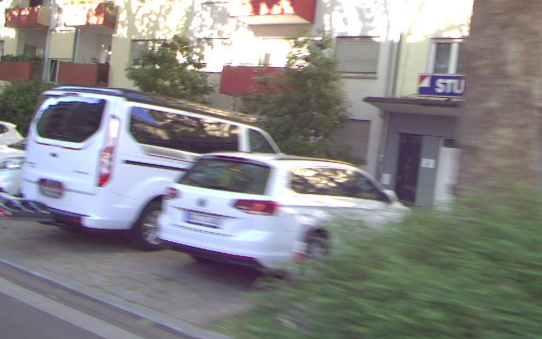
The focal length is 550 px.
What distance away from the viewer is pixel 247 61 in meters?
22.0

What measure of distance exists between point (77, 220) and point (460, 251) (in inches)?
200

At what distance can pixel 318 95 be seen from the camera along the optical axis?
15.9 m

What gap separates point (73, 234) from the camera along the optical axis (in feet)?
27.6

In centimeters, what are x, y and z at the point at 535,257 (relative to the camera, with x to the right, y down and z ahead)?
(196, 63, 387)

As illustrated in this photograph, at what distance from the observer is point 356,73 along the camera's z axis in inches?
749

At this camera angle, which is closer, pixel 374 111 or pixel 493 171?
pixel 493 171

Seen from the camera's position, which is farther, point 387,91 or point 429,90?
point 387,91

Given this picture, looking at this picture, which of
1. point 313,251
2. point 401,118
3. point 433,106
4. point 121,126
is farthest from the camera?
point 401,118

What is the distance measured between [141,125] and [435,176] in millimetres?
11607

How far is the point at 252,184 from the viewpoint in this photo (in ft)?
19.6

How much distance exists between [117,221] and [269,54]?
597 inches

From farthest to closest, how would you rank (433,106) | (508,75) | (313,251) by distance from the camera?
(433,106), (313,251), (508,75)

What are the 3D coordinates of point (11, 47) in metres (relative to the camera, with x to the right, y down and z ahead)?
(-14.37, -6.55, 32.89)

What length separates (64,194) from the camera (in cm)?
734

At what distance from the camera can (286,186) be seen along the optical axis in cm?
613

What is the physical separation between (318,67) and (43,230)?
1146 centimetres

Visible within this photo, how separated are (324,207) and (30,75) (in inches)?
1117

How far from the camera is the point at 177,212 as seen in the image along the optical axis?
6378 mm

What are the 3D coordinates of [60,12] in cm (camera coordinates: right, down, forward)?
(-1106, -804, 3092)

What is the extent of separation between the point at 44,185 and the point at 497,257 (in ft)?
19.6

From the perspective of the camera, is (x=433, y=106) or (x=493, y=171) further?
(x=433, y=106)

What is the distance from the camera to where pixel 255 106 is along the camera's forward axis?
70.9ft
